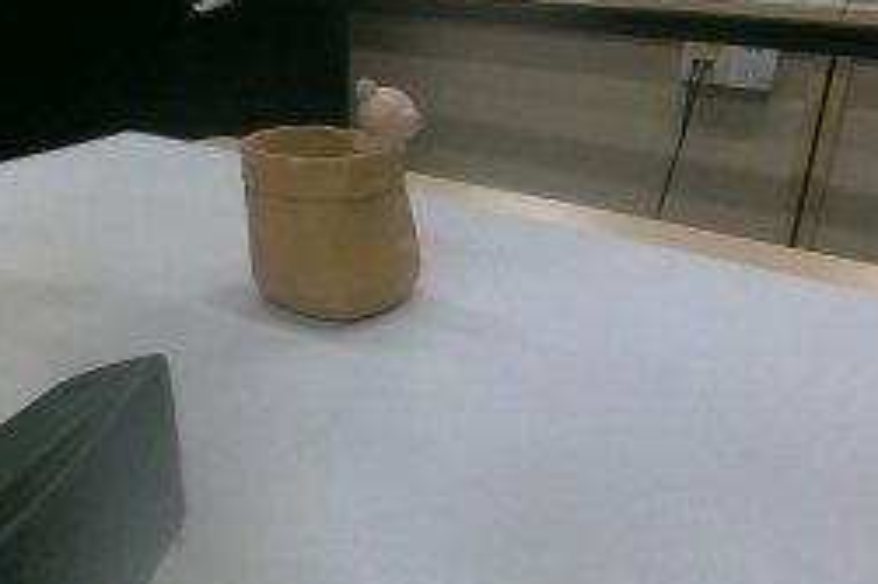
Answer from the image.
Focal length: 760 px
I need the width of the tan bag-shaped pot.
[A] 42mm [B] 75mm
[B] 75mm

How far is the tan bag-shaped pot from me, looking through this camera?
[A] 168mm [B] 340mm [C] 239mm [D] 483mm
[B] 340mm

